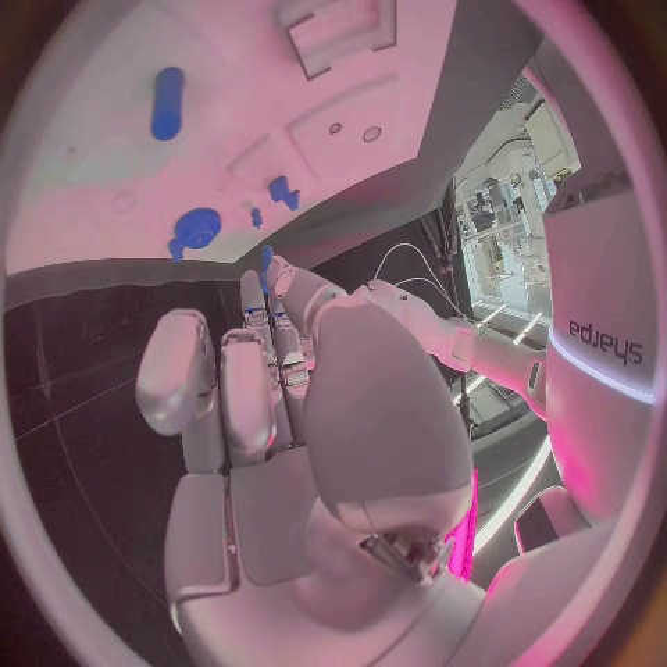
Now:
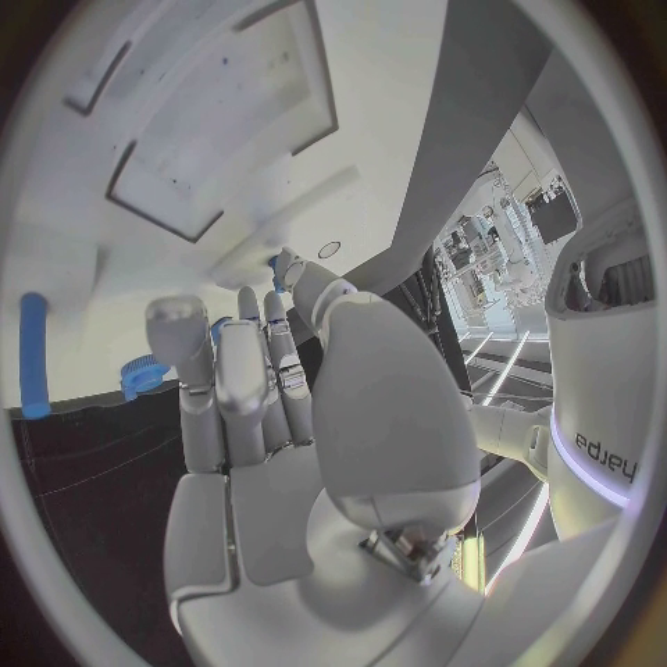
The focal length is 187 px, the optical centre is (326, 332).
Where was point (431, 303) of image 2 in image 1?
[448, 243]
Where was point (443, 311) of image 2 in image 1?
[459, 258]
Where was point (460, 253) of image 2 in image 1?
[483, 216]
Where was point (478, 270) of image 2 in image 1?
[499, 237]
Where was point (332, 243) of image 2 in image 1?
[374, 130]
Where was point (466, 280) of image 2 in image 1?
[485, 244]
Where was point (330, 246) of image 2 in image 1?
[372, 131]
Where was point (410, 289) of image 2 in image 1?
[429, 225]
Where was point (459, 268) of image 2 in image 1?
[480, 231]
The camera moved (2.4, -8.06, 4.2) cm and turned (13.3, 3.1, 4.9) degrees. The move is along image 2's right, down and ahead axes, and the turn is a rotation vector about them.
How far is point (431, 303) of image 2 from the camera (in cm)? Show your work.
Same point in image 1: (448, 243)
Lens distortion: too large to triangulate
Depth by eye: about 62.7 cm
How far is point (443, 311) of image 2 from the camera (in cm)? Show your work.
Same point in image 1: (459, 258)
Lens distortion: too large to triangulate
Depth by eye: about 115.7 cm
